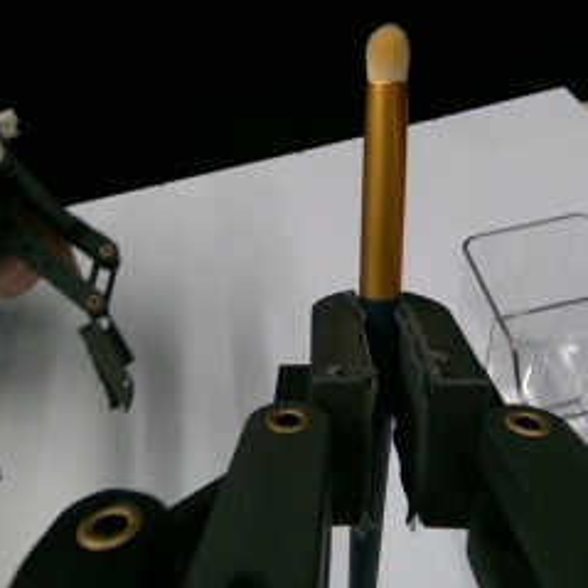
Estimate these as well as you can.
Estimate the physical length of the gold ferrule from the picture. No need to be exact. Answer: 0.04 m.
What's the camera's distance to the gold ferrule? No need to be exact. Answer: Maybe 0.08 m.
